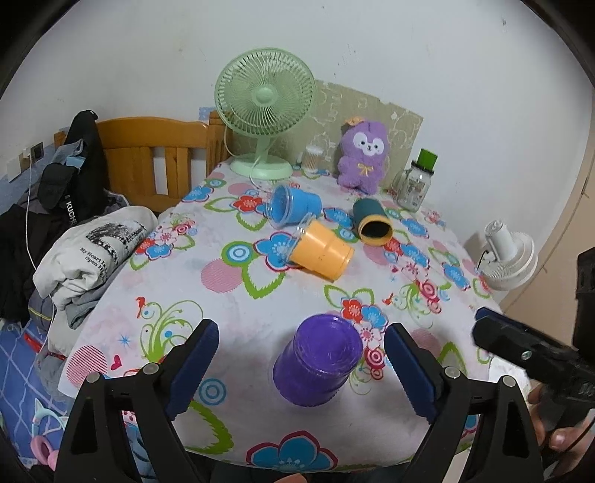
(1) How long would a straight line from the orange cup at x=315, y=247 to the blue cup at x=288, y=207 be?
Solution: The real-world distance between the orange cup at x=315, y=247 and the blue cup at x=288, y=207 is approximately 10.3 centimetres.
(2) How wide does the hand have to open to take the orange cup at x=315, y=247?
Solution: In reality, the orange cup at x=315, y=247 is 8.0 centimetres wide.
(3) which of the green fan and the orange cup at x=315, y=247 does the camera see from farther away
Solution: Of the green fan and the orange cup at x=315, y=247, the camera is farther from the green fan.
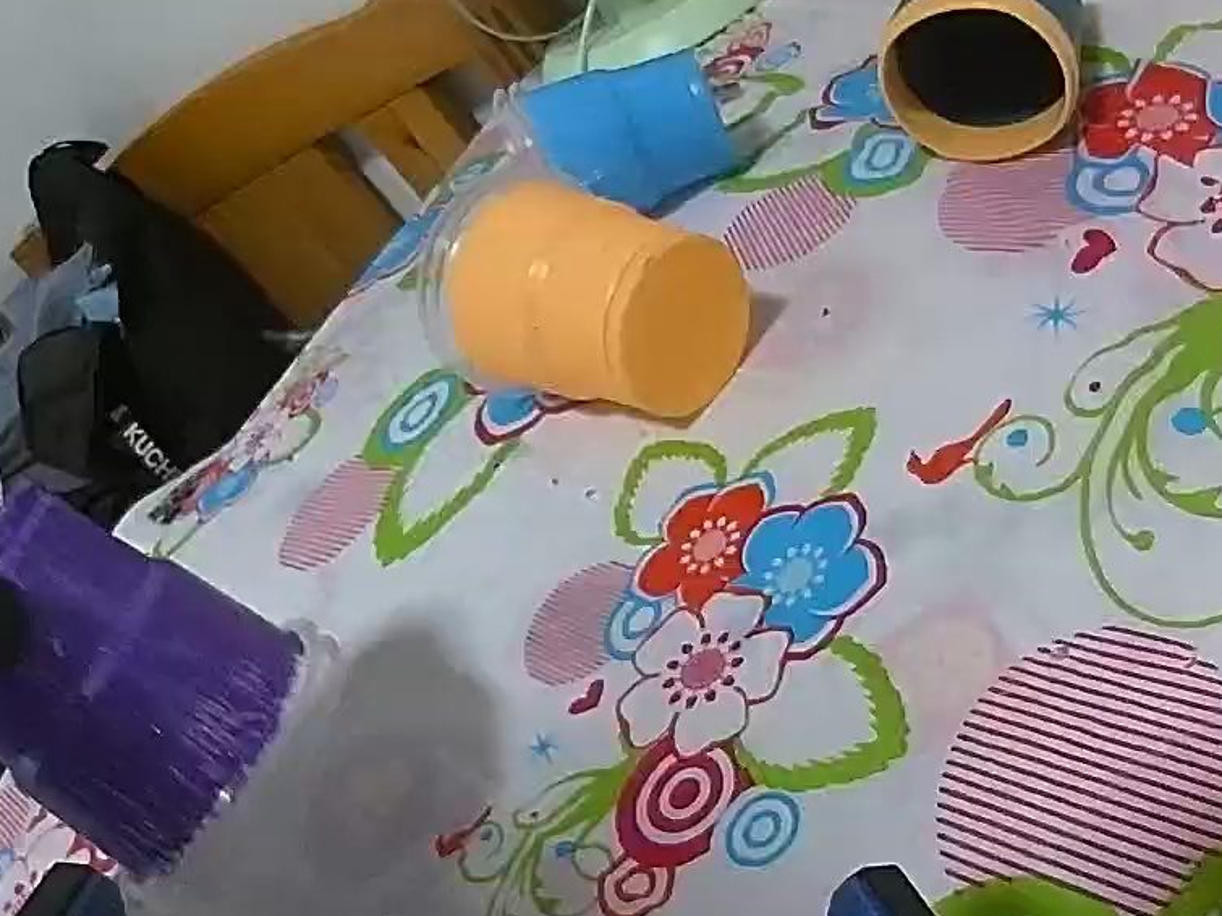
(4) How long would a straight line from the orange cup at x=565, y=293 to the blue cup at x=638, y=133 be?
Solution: The real-world distance between the orange cup at x=565, y=293 and the blue cup at x=638, y=133 is approximately 12.6 centimetres.
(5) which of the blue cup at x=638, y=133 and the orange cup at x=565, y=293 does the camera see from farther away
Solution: Of the blue cup at x=638, y=133 and the orange cup at x=565, y=293, the camera is farther from the blue cup.
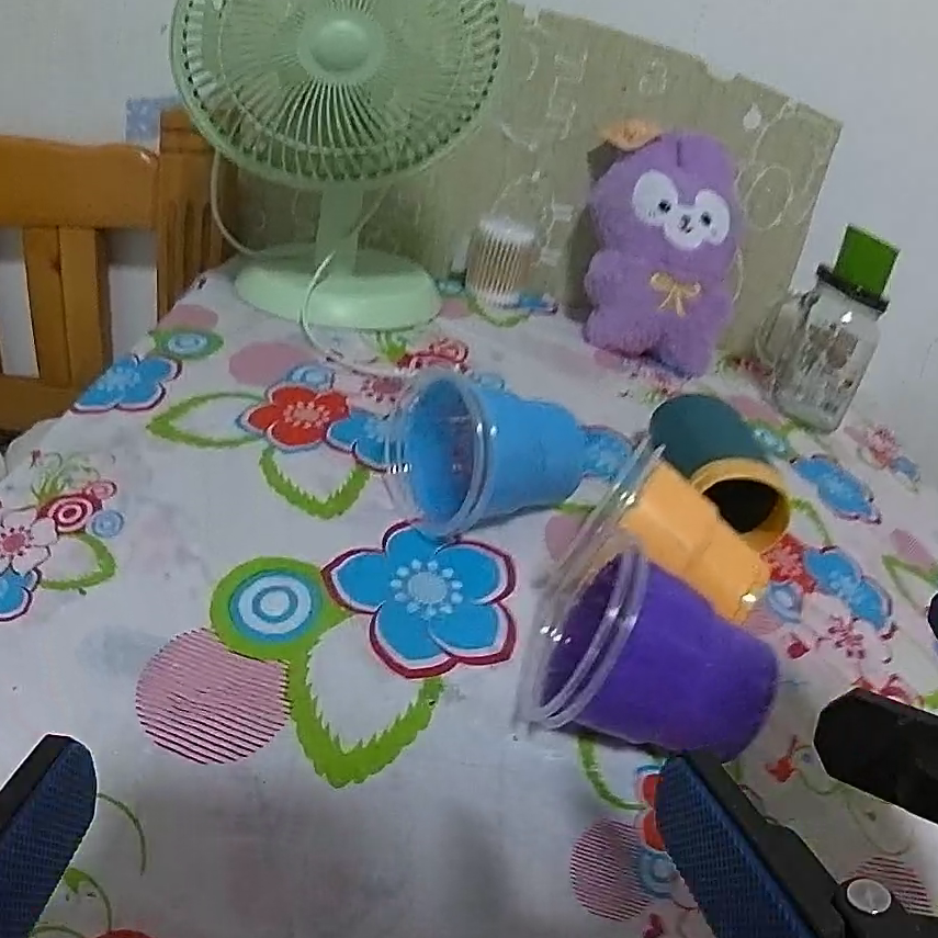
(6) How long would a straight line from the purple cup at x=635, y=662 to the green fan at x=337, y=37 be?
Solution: The real-world distance between the purple cup at x=635, y=662 and the green fan at x=337, y=37 is approximately 37.0 centimetres.
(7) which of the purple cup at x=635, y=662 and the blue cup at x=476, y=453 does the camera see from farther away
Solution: Of the purple cup at x=635, y=662 and the blue cup at x=476, y=453, the camera is farther from the blue cup.
